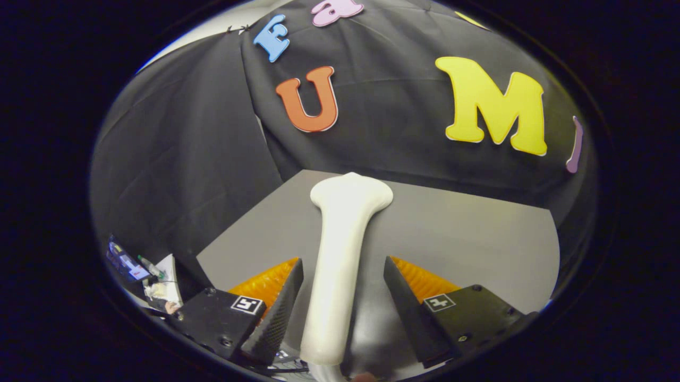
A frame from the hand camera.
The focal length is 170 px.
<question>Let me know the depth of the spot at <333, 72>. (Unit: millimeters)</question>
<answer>430mm</answer>
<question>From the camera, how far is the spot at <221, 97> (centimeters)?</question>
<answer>47.8cm</answer>
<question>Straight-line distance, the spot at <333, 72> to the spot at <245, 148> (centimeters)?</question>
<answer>54.9cm</answer>
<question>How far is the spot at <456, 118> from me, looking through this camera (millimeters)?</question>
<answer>359mm</answer>
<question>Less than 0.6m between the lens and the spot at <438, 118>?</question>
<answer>yes</answer>
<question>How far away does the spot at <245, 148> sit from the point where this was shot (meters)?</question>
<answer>0.684m</answer>
